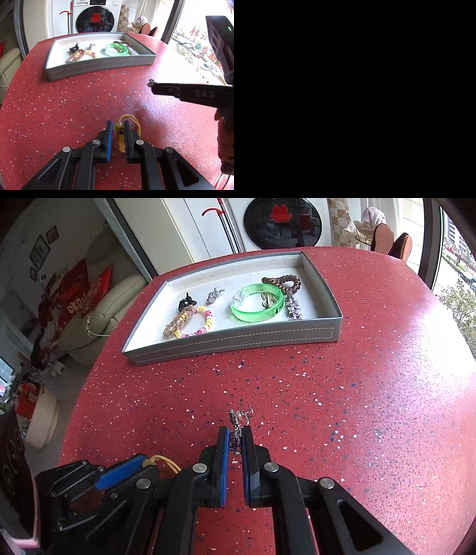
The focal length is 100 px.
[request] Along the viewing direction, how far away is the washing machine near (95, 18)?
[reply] 90.7 cm
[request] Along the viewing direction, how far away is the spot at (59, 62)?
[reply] 22.4 cm
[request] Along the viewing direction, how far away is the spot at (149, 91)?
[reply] 20.5 cm
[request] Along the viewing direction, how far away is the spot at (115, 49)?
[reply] 29.4 cm
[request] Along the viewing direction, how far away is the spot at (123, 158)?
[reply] 11.5 cm
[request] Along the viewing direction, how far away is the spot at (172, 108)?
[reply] 18.4 cm
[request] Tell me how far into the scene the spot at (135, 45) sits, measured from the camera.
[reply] 33.0 cm
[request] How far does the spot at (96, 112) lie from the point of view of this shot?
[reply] 15.4 cm
